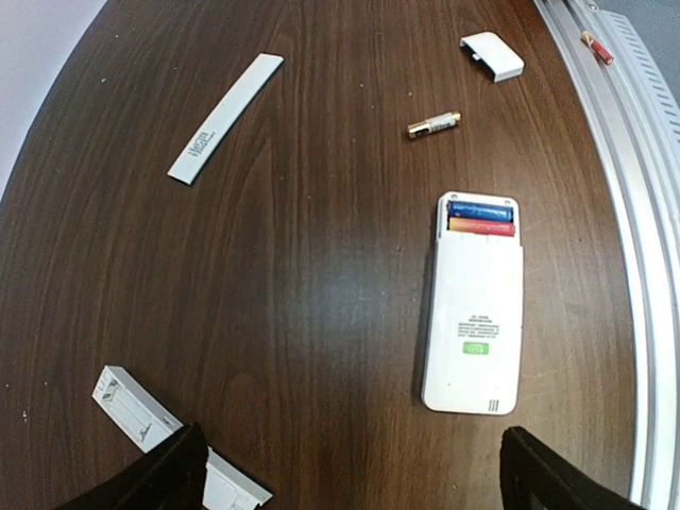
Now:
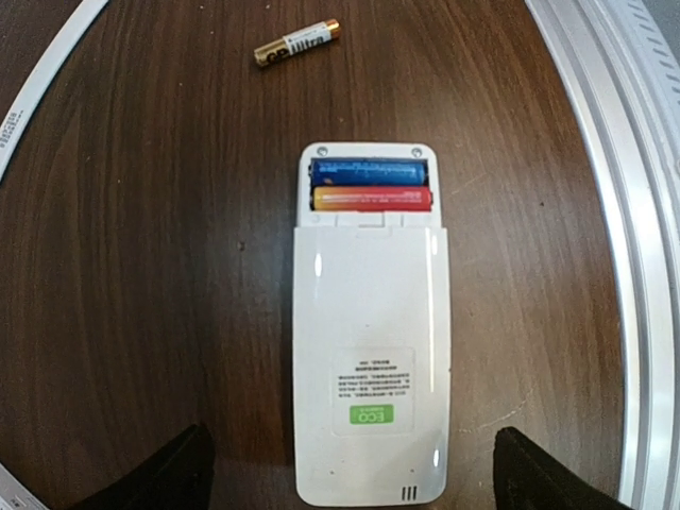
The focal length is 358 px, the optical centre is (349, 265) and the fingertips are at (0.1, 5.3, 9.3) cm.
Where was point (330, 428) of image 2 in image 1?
[450, 354]
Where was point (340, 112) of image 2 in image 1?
[461, 173]
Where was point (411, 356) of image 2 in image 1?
[501, 317]
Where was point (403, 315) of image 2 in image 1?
[497, 292]
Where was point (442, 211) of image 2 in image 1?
[520, 238]
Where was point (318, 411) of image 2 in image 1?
[444, 343]
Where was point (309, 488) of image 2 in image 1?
[433, 395]
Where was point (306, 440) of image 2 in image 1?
[435, 361]
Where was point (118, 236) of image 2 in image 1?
[308, 233]
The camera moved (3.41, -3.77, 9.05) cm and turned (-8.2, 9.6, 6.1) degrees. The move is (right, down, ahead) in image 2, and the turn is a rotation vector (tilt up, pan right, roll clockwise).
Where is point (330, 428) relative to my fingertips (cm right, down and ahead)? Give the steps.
In image 1: (450, 354)
Lens distortion: small
Corrected for the turn = (450, 354) rotated by (8.2, -9.6, -6.1) degrees = (392, 292)
Shift in y = 292 - 428 = -136 px
Pixels from centre = 292 - 265 = 27 px
Depth = (focal length · move down - pixels from centre · move ahead) / shift = (358 · (-3.77) - 27 · 9.05) / (-136) = (-1349.66 - 244.35) / (-136) = -1594.01 / (-136) = 11.7 cm
Right of the camera ≈ -0.7 cm
Down from the camera ≈ 5.7 cm
Offset = (right, down, depth) - fingertips = (-0.7, 5.7, 11.7) - (0.1, 5.3, 9.3) = (-0.8, 0.4, 2.4) cm
Is that point where the fingertips would close? no
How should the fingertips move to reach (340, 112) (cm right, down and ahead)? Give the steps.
In image 1: (461, 173)
Lens distortion: too large to triangulate
Depth by eye ≈ 14.8 cm
Right of the camera ≈ -0.4 cm
Down from the camera ≈ -6.8 cm
Offset = (right, down, depth) - fingertips = (-0.4, -6.8, 14.8) - (0.1, 5.3, 9.3) = (-0.5, -12.1, 5.5) cm
Is that point where the fingertips would close? no
